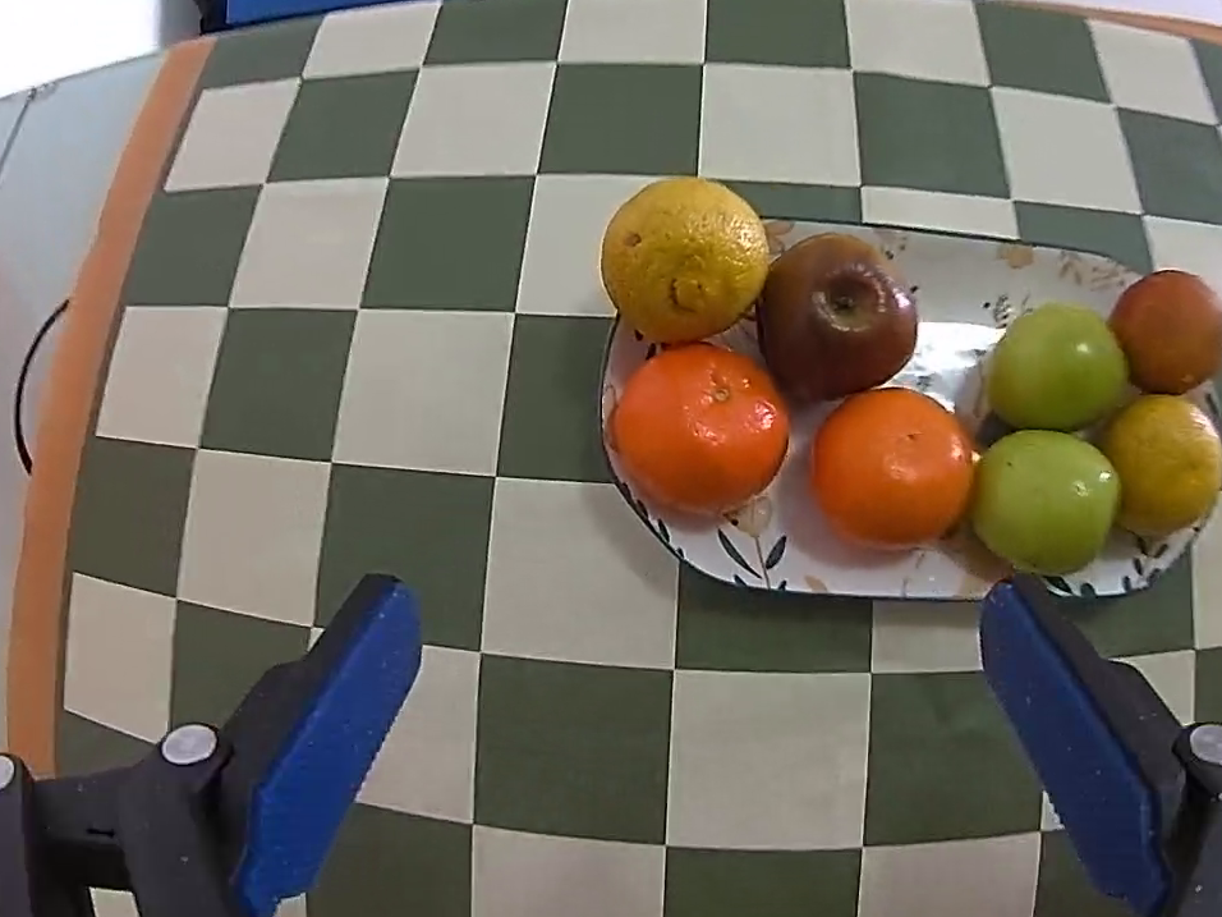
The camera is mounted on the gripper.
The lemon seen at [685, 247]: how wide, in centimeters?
5.9 centimeters.

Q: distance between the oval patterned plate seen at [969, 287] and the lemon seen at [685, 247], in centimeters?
14.2 centimeters.

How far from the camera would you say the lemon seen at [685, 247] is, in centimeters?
26.6 centimeters.

